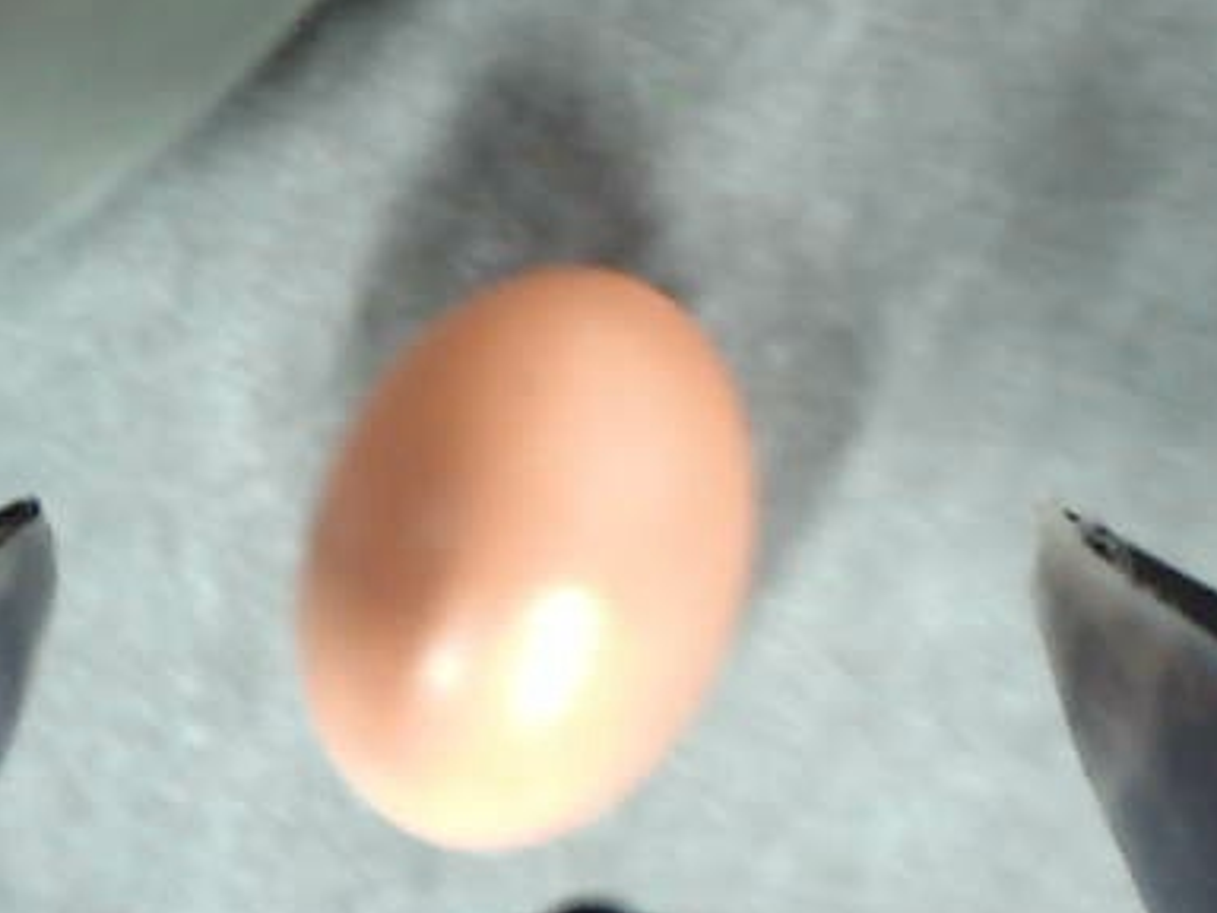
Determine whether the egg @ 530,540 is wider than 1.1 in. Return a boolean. true
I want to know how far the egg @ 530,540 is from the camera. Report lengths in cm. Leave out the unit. 12.9
